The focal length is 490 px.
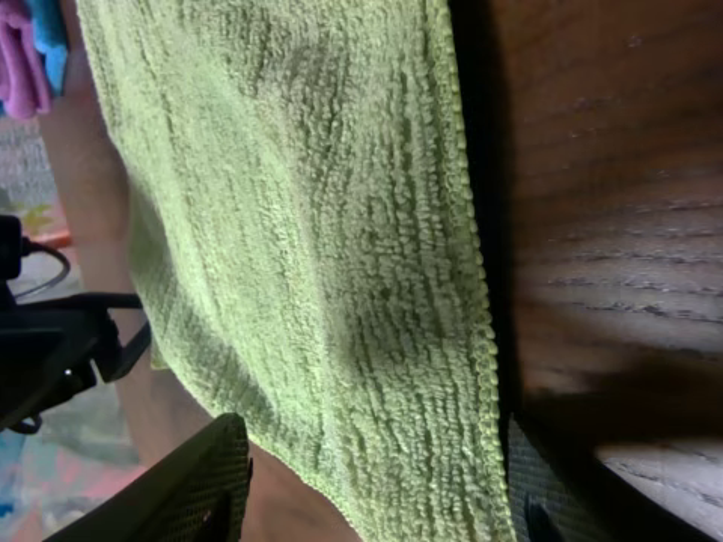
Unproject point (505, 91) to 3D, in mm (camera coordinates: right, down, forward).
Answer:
(23, -29, 77)

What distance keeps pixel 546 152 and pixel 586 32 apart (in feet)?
0.056

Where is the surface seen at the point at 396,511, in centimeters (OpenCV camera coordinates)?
(0.9, 5.8, 11.7)

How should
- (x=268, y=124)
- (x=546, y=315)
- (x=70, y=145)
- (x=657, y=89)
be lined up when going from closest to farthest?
1. (x=657, y=89)
2. (x=546, y=315)
3. (x=268, y=124)
4. (x=70, y=145)

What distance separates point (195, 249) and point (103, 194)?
286 mm

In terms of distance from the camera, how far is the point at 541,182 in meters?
0.076

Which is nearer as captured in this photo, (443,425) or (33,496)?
(443,425)

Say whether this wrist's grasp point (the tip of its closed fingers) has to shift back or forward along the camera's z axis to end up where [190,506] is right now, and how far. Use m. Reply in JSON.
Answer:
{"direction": "back", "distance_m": 0.027}

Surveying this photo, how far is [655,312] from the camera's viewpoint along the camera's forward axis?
66 mm

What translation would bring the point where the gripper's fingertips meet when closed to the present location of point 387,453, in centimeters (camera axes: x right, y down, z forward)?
(0.4, 0.9, 2.1)

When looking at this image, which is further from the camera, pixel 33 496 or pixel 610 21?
pixel 33 496

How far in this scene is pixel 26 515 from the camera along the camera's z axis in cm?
105.3

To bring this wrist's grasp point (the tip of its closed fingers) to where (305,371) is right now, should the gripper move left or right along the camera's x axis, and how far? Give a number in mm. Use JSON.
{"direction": "left", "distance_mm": 21}

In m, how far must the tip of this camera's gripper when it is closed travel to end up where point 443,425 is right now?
0.016

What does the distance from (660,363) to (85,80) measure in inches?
17.40

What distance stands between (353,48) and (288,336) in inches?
3.78

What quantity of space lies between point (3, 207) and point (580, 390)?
1261 millimetres

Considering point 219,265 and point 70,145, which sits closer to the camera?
point 219,265

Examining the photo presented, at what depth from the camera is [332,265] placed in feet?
0.368

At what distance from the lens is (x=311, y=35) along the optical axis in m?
0.106

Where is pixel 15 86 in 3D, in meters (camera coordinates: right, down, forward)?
(-0.315, -0.168, 0.450)

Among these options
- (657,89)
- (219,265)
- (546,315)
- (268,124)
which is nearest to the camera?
(657,89)

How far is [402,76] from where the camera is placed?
0.086 meters

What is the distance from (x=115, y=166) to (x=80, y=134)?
0.139 metres

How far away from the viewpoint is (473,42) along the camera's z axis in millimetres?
80

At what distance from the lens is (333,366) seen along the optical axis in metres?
0.122

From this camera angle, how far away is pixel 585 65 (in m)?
0.066
